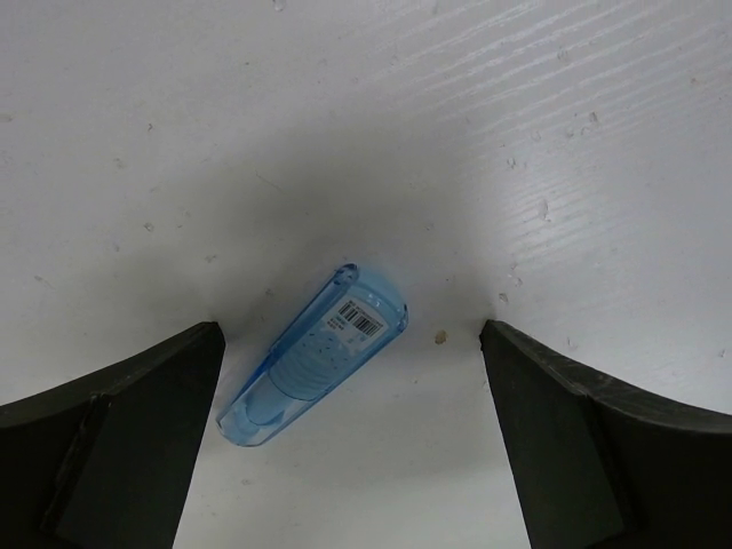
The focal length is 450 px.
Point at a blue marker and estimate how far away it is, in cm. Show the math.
Position in the image: (357, 313)
Endpoints: (280, 337), (337, 385)
Apparent span = √((337 - 280)² + (385 - 337)²) = 75 px
Real span ≈ 2.4 cm
Depth = focal length × real span / apparent span = 450 × 2.4 / 75 = 14.4 cm
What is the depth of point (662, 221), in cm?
13.0
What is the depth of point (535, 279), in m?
0.140
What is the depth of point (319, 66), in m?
0.112
